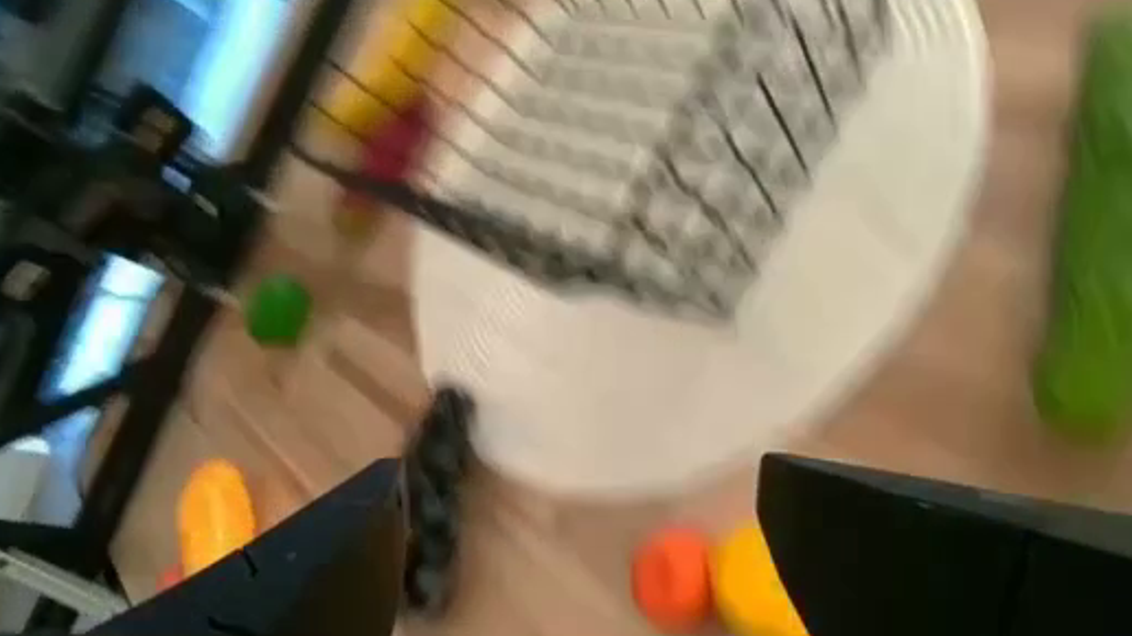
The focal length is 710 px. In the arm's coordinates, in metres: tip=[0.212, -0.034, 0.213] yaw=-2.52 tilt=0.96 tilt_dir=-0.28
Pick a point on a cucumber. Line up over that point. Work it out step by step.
Cucumber: pixel (1124, 196)
Going straight down, the gripper lands at: (945, 563)
Offset right in the image ≈ 0.082 m
Offset up in the image ≈ 0.114 m
Image right, in the arm's axes = (cos(yaw), sin(yaw)) = (cos(-2.52), sin(-2.52)) = (-0.813, -0.582)
Image up, in the arm's axes = (-sin(yaw), cos(yaw)) = (0.582, -0.813)
Move = offset right · image right + offset up · image up = 0.082 · (-0.813, -0.582) + 0.114 · (0.582, -0.813) = (0.000, -0.140) m
Goal = tip + move = (0.212, -0.034) + (0.000, -0.140) = (0.212, -0.174) m
Length of the move = √(0.000² + (-0.140)²) = 0.140 m
Lined up before the move (within 0.02 m)? 0.140 ≥ 0.02, so no
